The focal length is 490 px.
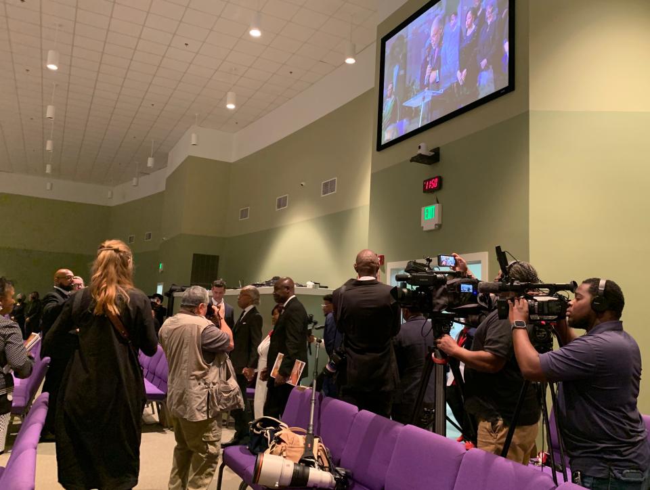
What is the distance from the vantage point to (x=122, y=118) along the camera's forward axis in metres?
11.6

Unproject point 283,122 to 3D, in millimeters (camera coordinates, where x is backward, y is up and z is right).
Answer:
(-10336, 2582, -875)

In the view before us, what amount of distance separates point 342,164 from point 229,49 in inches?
107

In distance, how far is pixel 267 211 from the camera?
413 inches

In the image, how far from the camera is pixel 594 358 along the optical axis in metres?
1.88

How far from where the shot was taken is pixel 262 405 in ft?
14.6

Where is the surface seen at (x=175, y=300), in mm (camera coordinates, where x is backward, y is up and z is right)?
(-11148, -1266, -3384)

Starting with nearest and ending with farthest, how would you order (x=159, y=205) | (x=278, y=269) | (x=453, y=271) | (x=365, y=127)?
(x=453, y=271) → (x=365, y=127) → (x=278, y=269) → (x=159, y=205)

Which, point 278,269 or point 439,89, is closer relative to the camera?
point 439,89

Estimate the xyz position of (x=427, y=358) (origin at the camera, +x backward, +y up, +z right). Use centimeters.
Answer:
(-244, -56, 51)

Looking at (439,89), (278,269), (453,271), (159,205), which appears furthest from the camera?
(159,205)

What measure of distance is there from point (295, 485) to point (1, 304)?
2554 millimetres

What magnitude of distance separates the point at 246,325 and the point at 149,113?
798cm

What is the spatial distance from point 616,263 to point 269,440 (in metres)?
3.11

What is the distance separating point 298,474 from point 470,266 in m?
2.99

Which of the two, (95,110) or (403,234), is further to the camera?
(95,110)

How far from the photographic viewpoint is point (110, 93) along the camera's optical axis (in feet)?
33.7

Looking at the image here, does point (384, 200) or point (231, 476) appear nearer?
point (231, 476)

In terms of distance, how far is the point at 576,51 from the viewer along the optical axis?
426cm

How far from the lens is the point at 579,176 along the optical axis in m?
4.11

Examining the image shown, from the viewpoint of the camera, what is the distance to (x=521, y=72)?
434 centimetres

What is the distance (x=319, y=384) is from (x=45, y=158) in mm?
14442

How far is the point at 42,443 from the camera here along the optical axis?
4.66m
